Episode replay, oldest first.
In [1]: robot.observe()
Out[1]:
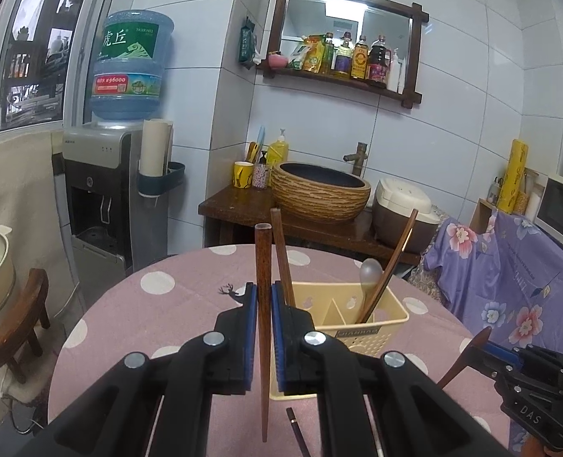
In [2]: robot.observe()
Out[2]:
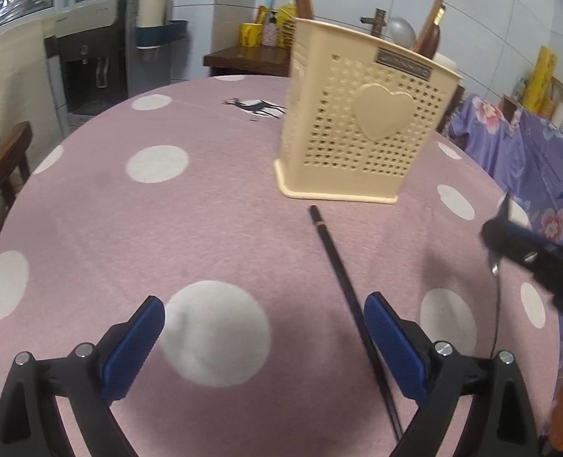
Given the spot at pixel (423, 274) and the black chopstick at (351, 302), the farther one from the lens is the spot at pixel (423, 274).
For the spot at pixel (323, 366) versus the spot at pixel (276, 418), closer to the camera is the spot at pixel (276, 418).
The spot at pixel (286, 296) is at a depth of 17.1 cm.
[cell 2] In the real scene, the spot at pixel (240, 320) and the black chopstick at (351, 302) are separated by 7.9 cm, point to point.
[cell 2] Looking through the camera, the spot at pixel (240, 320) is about 15.3 cm away.
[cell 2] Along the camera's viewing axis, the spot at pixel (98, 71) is 53.0 cm out.
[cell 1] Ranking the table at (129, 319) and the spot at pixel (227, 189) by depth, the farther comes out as the spot at pixel (227, 189).
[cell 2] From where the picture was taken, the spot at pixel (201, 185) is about 23.1 cm away.
